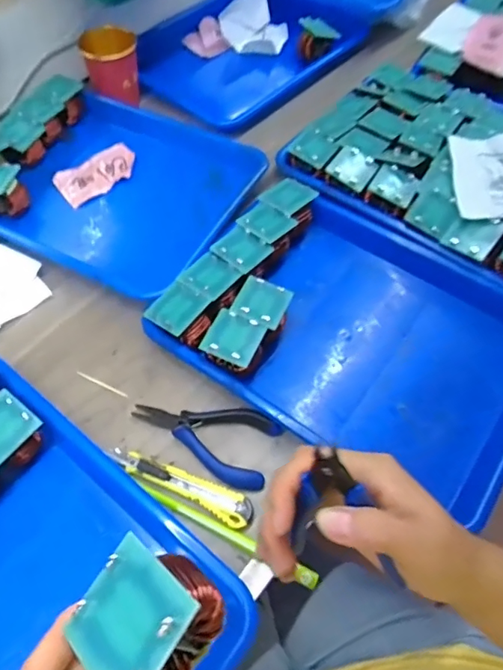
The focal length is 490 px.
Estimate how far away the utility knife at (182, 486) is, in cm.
39.2
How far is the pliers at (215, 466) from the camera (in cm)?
41.1
